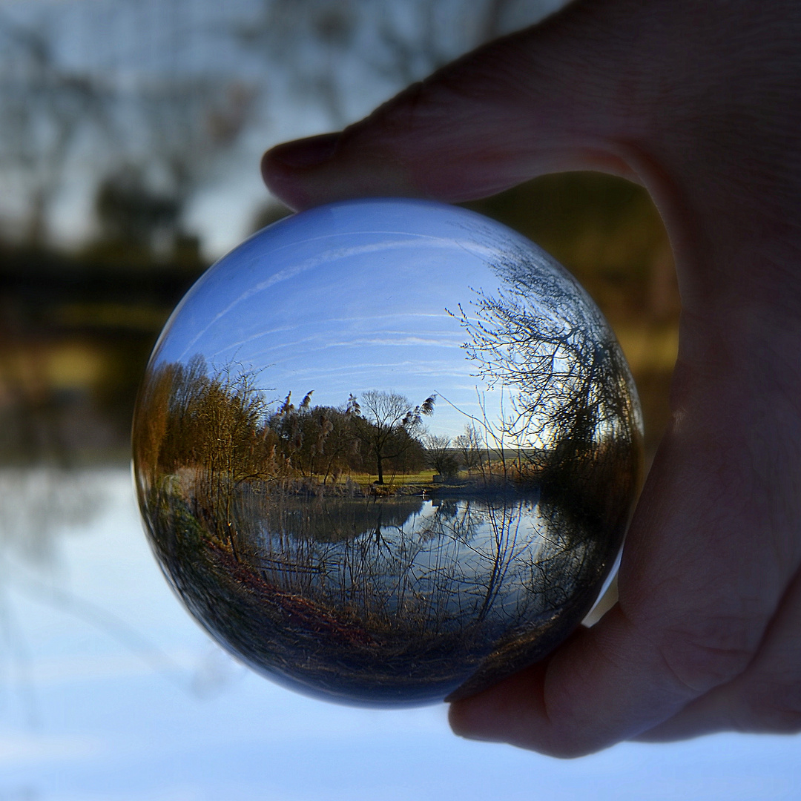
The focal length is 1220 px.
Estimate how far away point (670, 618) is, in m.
0.20
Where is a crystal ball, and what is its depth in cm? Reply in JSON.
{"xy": [386, 452], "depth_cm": 18.0}
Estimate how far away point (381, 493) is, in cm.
18.1
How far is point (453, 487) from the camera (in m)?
0.18
